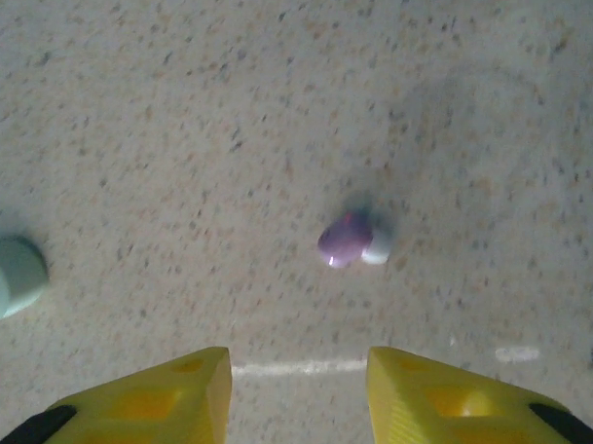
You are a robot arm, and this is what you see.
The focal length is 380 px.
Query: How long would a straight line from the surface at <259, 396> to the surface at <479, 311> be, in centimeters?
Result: Looks like 11 cm.
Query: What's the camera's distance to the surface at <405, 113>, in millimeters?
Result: Its depth is about 132 mm.
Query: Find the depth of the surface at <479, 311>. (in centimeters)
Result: Around 14 cm.
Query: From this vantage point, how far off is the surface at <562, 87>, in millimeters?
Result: I'd estimate 117 mm.
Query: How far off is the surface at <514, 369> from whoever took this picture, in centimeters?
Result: The surface at <514, 369> sits about 14 cm away.
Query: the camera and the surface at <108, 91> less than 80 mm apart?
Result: no
